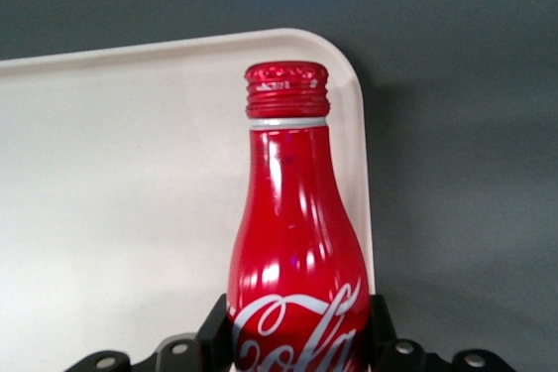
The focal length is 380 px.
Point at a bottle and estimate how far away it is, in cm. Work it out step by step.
Position in the image: (298, 298)
Edges: (236, 240), (357, 240)
Size in the image = 357 − 236 = 121 px
Actual size ≈ 3.9 cm
Distance from the camera = focal length × actual size ÷ size in the image = 380 × 3.9 ÷ 121 = 12.2 cm
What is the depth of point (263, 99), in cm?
11.5
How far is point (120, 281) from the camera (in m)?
0.205
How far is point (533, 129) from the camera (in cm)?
17.6
